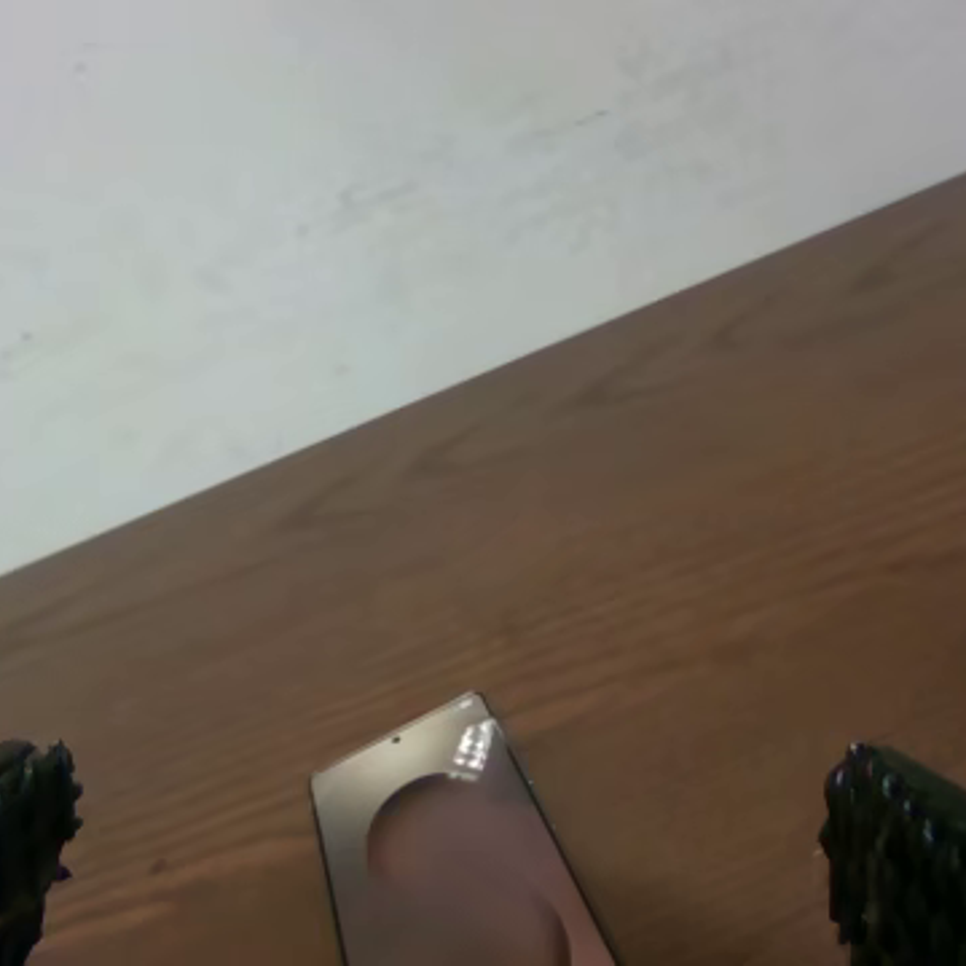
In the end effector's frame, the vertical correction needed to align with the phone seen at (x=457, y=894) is 7 in down.
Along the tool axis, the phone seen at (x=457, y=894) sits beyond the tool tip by 5 in.
